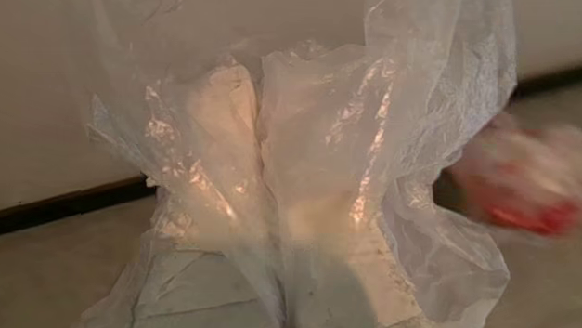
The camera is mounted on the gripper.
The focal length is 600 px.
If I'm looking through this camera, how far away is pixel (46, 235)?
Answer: 34.7 inches
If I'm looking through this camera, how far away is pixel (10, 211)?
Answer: 33.9 inches
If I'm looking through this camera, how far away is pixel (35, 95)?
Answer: 25.8 inches
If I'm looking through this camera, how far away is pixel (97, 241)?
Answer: 34.7 inches
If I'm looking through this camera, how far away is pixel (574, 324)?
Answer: 33.2 inches
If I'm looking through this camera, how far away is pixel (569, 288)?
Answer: 34.4 inches
